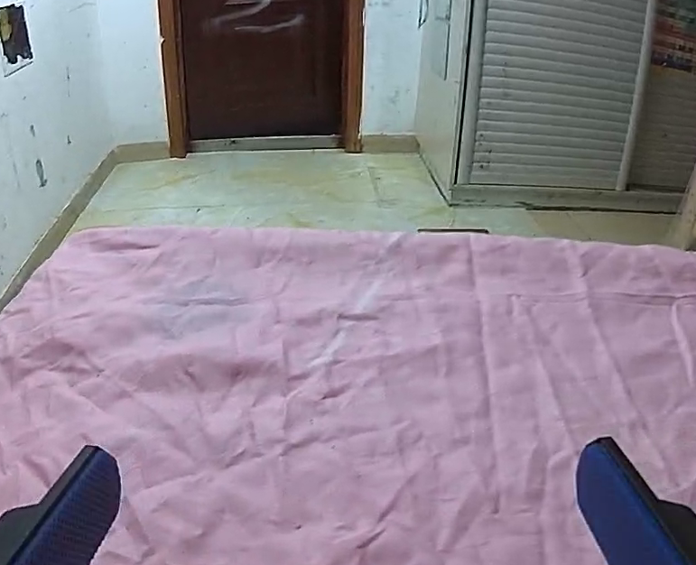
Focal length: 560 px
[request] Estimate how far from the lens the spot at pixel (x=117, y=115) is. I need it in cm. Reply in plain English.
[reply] The camera sees the spot at pixel (x=117, y=115) at a depth of 239.6 centimeters.
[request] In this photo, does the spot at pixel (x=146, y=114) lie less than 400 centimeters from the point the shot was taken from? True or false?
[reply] true
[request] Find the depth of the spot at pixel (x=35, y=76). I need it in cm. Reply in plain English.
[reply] The z-distance from the camera to the spot at pixel (x=35, y=76) is 159.0 centimeters.
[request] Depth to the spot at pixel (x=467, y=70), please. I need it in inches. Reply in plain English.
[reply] The estimated depth of the spot at pixel (x=467, y=70) from the camera is 72.8 inches.
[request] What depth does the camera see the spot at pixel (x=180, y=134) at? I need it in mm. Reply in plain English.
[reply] Looking through the camera, the spot at pixel (x=180, y=134) is about 2471 millimeters away.
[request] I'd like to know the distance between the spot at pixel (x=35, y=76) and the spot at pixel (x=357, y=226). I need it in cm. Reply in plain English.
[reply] The real-world distance between the spot at pixel (x=35, y=76) and the spot at pixel (x=357, y=226) is approximately 127.5 centimeters.
